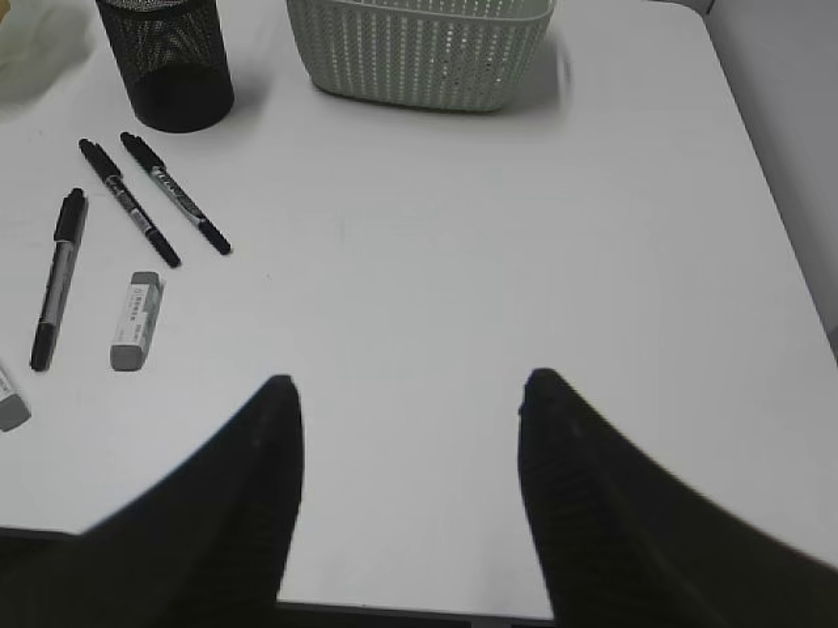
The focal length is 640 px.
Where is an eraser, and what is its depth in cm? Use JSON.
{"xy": [136, 321], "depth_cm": 36.6}
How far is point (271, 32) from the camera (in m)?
0.56
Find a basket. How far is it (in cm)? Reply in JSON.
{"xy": [419, 54], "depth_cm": 46.3}
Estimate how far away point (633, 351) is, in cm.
38.8
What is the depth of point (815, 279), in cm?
43.4
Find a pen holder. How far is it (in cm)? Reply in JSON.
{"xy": [166, 58], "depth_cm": 43.5}
